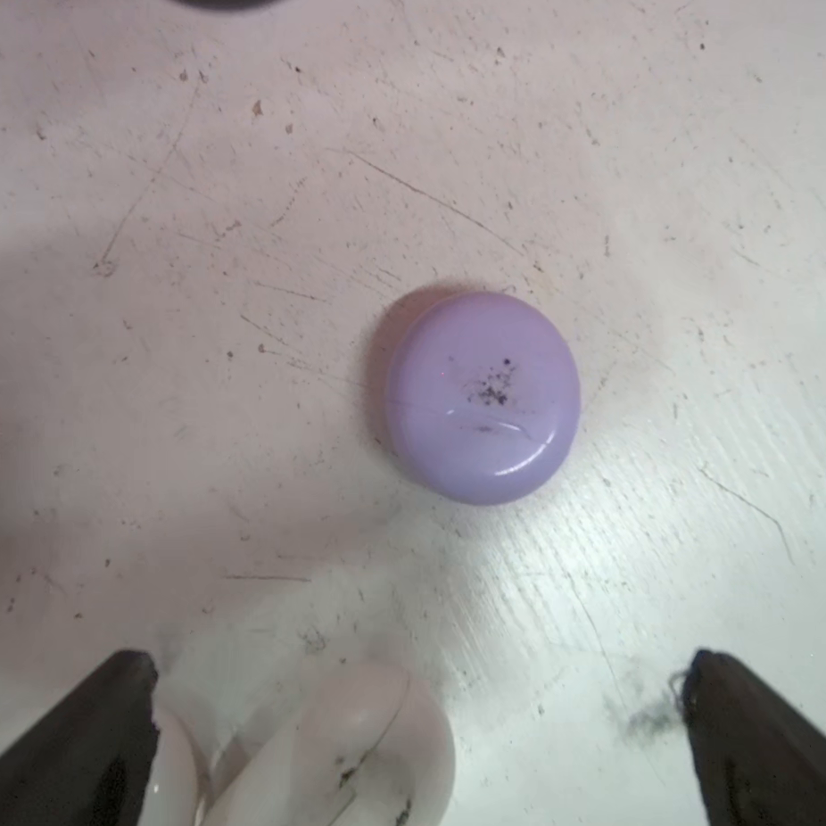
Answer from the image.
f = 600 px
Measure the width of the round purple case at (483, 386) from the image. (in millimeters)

46 millimeters

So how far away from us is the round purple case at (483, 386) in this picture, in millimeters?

140 millimeters

